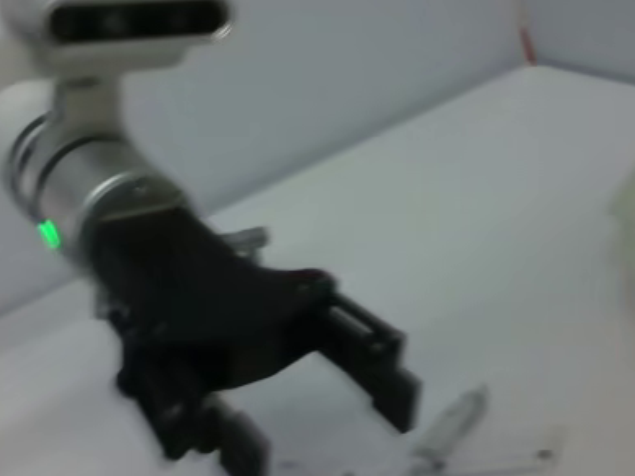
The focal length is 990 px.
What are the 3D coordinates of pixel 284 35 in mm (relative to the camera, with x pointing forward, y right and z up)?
(872, -29, 180)

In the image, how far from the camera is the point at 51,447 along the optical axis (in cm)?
62.0

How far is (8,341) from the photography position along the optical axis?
2.615 ft

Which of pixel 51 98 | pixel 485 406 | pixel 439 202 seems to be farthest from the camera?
pixel 439 202

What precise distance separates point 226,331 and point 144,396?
38 millimetres

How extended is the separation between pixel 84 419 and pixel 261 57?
376mm

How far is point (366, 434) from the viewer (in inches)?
20.14

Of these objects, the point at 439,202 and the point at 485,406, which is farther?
the point at 439,202

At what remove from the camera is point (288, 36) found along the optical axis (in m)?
0.873

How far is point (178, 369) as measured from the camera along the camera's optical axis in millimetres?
361

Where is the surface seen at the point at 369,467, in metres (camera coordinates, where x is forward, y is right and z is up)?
(0.487, 0.026, -0.112)

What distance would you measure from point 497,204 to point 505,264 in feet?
0.299

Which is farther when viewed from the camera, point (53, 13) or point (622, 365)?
point (622, 365)

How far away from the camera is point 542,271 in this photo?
1.945 ft

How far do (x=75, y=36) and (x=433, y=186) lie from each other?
17.03 inches

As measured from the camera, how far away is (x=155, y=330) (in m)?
0.361

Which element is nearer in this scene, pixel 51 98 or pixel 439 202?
pixel 51 98

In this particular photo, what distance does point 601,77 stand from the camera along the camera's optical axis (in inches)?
33.15

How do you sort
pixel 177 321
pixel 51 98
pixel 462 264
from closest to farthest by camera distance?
pixel 177 321 < pixel 51 98 < pixel 462 264

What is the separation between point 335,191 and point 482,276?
0.244 m

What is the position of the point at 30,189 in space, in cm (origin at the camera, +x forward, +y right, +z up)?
(42.7, -12.4, 2.1)

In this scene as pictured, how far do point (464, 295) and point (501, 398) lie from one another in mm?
111

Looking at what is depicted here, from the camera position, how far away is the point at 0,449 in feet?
2.105
